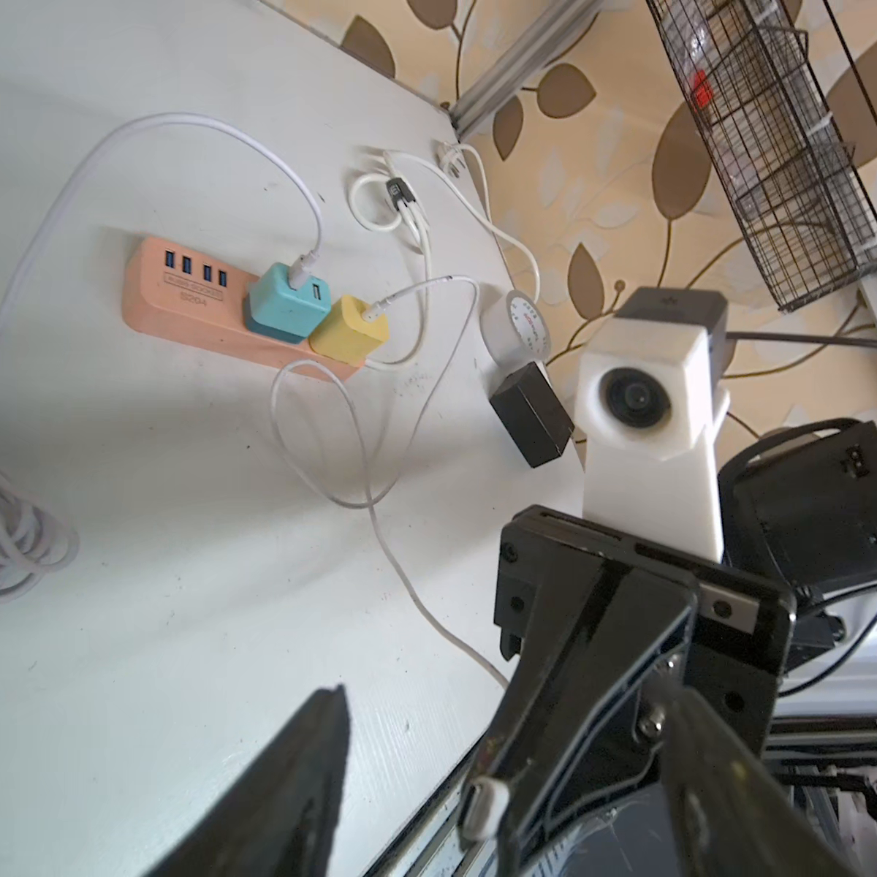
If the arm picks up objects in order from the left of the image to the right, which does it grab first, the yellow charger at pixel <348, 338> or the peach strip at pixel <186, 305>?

The peach strip.

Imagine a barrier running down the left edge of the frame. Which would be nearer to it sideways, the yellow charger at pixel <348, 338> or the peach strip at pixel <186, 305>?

The peach strip.

